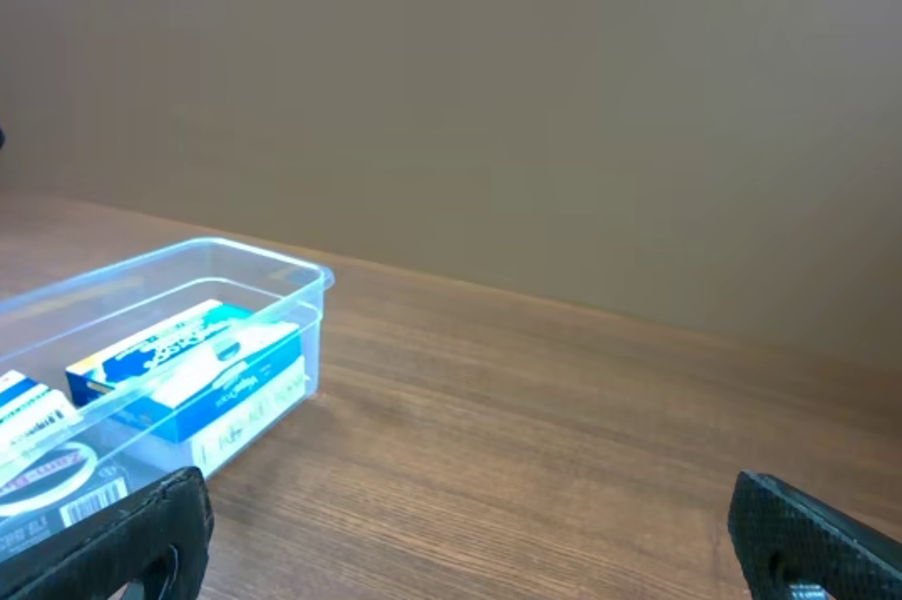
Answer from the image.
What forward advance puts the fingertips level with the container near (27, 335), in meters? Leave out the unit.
0.210
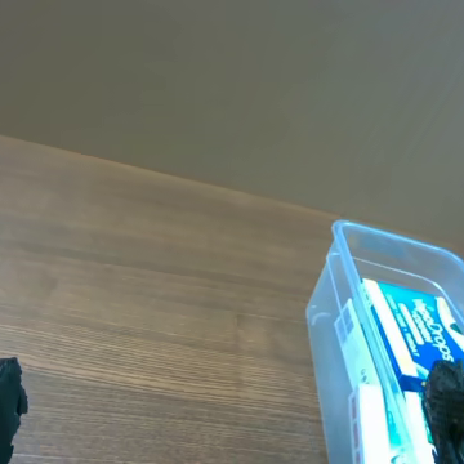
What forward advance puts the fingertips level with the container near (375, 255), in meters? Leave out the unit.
0.272
